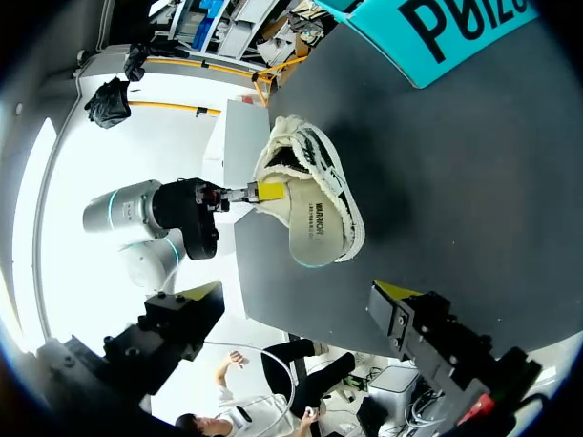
1. What's farther from the viewpoint: point x=239, y=380 or point x=191, y=194? Return JSON.
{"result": "point x=239, y=380"}
2. What is the distance between the camera and point x=455, y=300 (cm)? Return JSON.
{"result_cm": 16.3}
3. Let me know the depth of point x=327, y=112. [cm] Return JSON.
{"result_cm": 35.2}
4. Depth of point x=415, y=60 from the viewer (cm)? Return JSON.
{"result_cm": 14.3}
5. distance from camera to point x=190, y=166 (cm)? Return JSON.
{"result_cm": 159.9}
6. How far is point x=192, y=278 from where the picture was taken (cm)? Return JSON.
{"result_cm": 143.5}
